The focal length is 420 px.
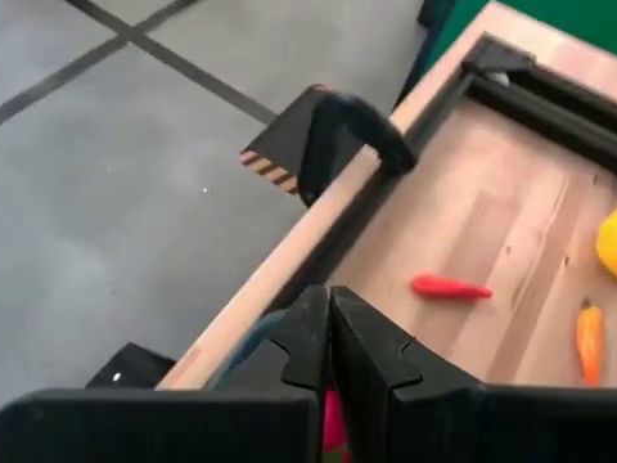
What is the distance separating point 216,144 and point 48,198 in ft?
1.930

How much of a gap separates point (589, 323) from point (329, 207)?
208mm

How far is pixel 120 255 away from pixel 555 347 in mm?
1218

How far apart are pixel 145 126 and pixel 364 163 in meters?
1.378

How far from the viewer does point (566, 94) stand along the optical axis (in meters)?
0.428

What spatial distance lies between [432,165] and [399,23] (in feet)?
6.366

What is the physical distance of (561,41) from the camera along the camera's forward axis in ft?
1.615

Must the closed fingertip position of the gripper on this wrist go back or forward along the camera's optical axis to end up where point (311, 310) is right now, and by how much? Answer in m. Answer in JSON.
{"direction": "back", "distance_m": 0.023}

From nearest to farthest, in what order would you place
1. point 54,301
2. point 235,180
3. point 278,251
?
point 278,251
point 54,301
point 235,180

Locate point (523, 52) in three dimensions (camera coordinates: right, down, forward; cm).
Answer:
(22.8, -19.1, 44.9)

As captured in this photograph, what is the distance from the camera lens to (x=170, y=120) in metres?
1.554

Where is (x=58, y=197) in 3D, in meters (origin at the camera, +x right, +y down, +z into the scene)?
(-0.820, -0.112, 1.327)

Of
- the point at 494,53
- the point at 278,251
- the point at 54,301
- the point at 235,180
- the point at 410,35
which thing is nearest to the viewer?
the point at 278,251

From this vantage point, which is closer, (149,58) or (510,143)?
(510,143)

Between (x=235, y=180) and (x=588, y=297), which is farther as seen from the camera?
(x=235, y=180)

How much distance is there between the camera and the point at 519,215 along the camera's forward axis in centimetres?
36.0

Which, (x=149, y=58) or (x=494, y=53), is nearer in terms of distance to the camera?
(x=494, y=53)

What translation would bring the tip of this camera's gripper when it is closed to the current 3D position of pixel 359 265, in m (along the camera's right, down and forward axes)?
(0.031, 0.005, 0.204)

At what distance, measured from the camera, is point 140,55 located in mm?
1715

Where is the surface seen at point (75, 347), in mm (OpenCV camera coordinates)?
(-638, 318, 1104)

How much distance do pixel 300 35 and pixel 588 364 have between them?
6.312ft

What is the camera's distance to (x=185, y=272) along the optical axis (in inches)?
49.54

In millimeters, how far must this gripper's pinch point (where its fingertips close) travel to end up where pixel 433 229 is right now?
249

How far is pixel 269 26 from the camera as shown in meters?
1.935

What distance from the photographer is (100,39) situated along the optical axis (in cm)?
174.7

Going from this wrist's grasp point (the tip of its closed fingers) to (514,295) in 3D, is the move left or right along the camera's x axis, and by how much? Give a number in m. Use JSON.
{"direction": "right", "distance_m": 0.150}

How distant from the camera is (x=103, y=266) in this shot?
123.0cm
